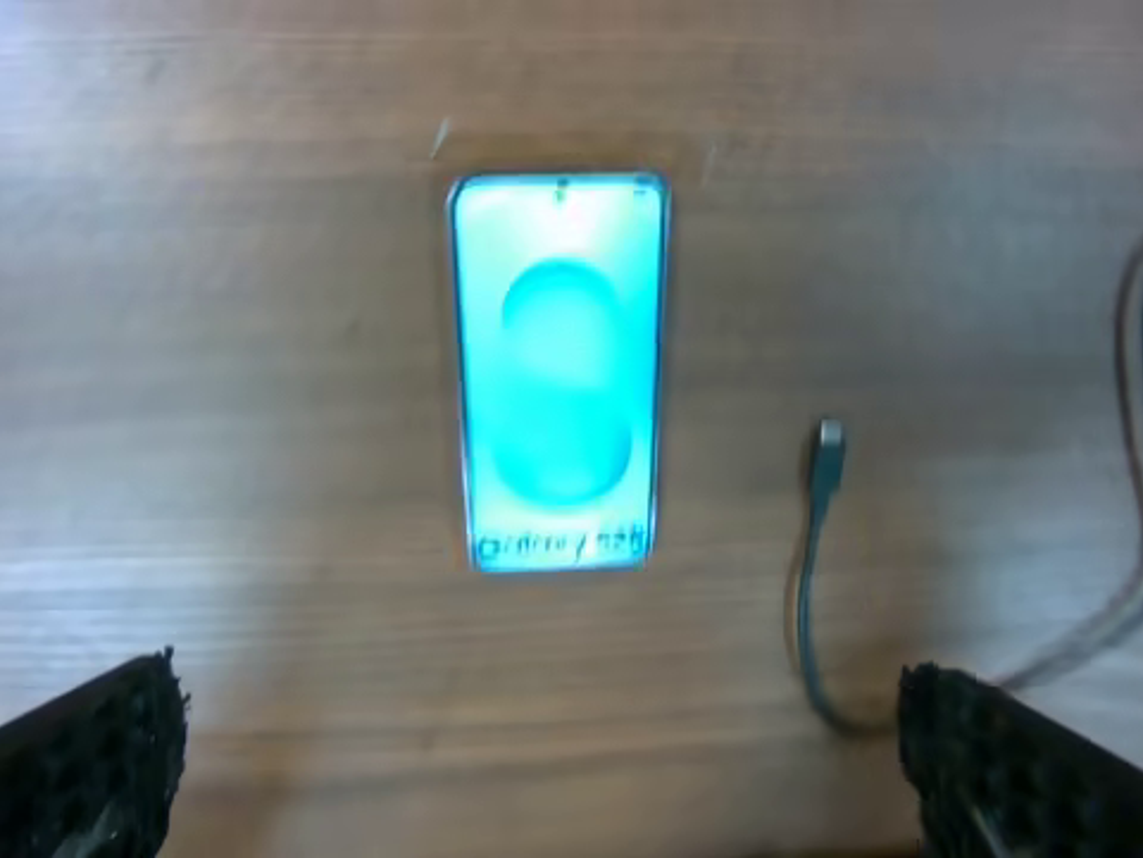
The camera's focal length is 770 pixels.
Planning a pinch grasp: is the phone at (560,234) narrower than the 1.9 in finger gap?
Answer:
no
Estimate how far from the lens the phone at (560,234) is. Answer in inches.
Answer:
I'd estimate 9.9 in.
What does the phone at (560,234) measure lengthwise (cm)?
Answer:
Approximately 14.7 cm.
